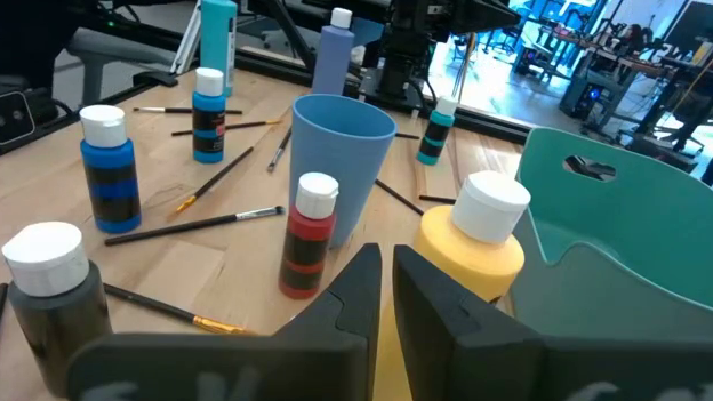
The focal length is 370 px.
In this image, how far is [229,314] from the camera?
0.859 feet

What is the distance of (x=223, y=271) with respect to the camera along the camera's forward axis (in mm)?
294

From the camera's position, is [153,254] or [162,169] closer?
[153,254]

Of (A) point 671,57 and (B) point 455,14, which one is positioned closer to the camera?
(B) point 455,14

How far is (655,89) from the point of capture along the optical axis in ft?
13.92

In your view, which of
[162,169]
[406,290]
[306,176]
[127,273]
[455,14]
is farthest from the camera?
[455,14]

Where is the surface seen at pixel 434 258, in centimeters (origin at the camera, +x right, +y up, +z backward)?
(3.3, -2.4, -15.5)

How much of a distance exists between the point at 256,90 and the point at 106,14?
0.37 m

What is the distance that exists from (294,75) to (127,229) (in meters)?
0.50

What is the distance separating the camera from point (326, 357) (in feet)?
0.11

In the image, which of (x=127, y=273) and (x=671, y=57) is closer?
(x=127, y=273)

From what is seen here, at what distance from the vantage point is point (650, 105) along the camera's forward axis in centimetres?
425.9

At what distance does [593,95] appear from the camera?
4.68m

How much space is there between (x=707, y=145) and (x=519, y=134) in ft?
16.93

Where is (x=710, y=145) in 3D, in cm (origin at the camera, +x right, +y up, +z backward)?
(411.4, 63.8, -427.1)

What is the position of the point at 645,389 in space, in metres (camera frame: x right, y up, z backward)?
(0.029, -0.019, -0.036)

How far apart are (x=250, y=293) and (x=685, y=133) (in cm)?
518.3

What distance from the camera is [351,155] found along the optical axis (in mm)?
274

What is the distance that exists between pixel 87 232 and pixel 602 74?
5.58 m

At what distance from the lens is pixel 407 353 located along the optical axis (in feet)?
0.30

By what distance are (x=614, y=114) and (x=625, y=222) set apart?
5.03 m

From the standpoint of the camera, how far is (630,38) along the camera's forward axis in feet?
14.00

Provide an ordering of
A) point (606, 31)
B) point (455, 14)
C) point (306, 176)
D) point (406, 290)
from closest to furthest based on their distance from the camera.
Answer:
1. point (406, 290)
2. point (306, 176)
3. point (455, 14)
4. point (606, 31)
